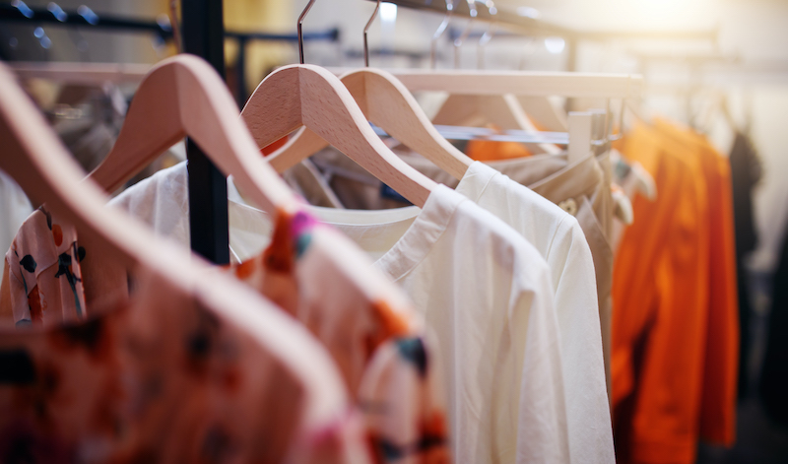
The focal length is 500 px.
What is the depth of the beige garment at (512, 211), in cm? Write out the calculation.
Endpoints: (319, 208), (579, 402)
True span ~ 37.7 cm
Apparent span = sqrt((579 - 319)**2 + (402 - 208)**2) = 324 px
Distance = focal length * true span / apparent span = 500 * 37.7 / 324 = 58.2 cm
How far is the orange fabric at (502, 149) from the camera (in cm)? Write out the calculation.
Endpoints: (465, 152), (531, 152)
True span ~ 12.8 cm
Apparent span = 531 - 465 = 66 px
Distance = focal length * true span / apparent span = 500 * 12.8 / 66 = 97.0 cm
